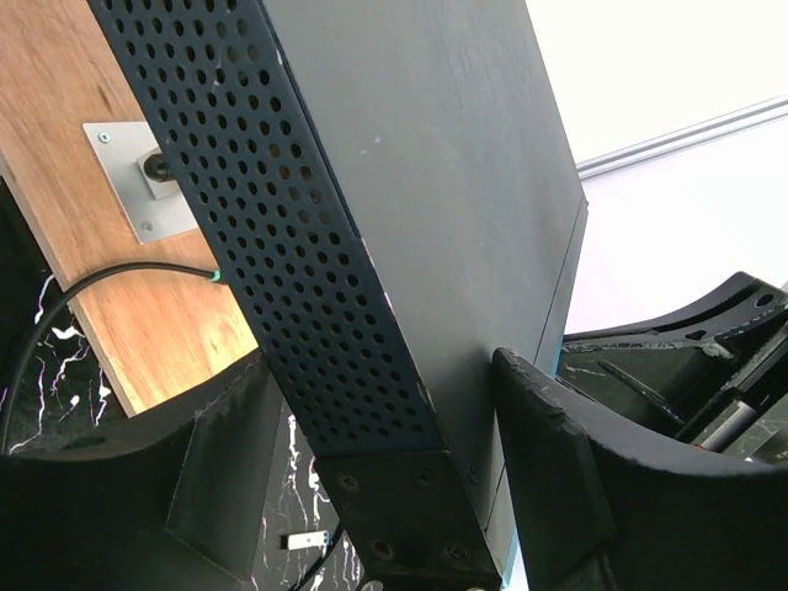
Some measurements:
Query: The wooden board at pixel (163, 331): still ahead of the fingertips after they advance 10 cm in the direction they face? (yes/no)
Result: Yes.
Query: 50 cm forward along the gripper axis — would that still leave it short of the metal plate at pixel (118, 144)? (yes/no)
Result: No.
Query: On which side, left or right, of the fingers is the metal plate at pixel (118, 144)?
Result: Left!
